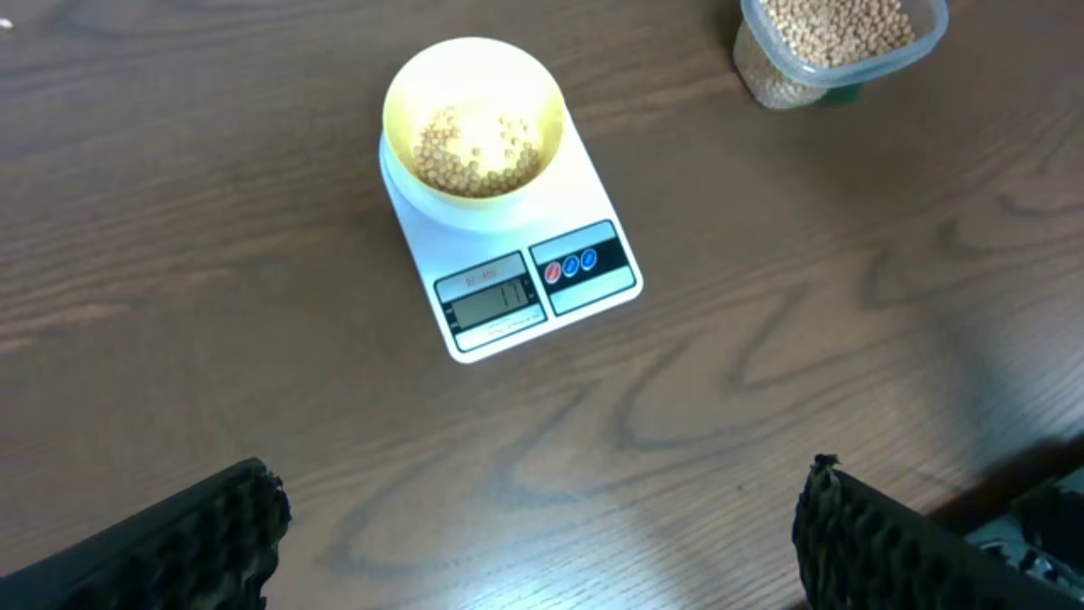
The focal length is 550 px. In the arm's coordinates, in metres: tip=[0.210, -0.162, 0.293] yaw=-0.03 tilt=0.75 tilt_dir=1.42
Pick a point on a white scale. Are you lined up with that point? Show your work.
White scale: pixel (520, 280)
Going straight down, the gripper lands at: (496, 477)
Error right in the image ≈ 0.012 m
Error up in the image ≈ 0.136 m
Image right, in the arm's axes = (cos(yaw), sin(yaw)) = (cos(-0.03), sin(-0.03)) = (1.000, -0.030)
Image up, in the arm's axes = (-sin(yaw), cos(yaw)) = (0.030, 1.000)
Move = error right × image right + error up × image up = 0.012 × (1.000, -0.030) + 0.136 × (0.030, 1.000) = (0.016, 0.136) m
Target = tip + move = (0.210, -0.162) + (0.016, 0.136) = (0.226, -0.026) m
Distance to move = √(0.016² + 0.136²) = 0.137 m
Lined up (within 0.02 m)? 0.137 ≥ 0.02, so no
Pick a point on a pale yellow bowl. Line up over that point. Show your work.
Pale yellow bowl: pixel (476, 73)
Going straight down, the gripper lands at: (496, 477)
Error right in the image ≈ -0.025 m
Error up in the image ≈ 0.268 m
Image right, in the arm's axes = (cos(yaw), sin(yaw)) = (cos(-0.03), sin(-0.03)) = (1.000, -0.030)
Image up, in the arm's axes = (-sin(yaw), cos(yaw)) = (0.030, 1.000)
Move = error right × image right + error up × image up = -0.025 × (1.000, -0.030) + 0.268 × (0.030, 1.000) = (-0.017, 0.269) m
Target = tip + move = (0.210, -0.162) + (-0.017, 0.269) = (0.193, 0.107) m
Distance to move = √((-0.017)² + 0.269²) = 0.270 m
Lined up to begin with (within 0.02 m)? 0.270 ≥ 0.02, so no
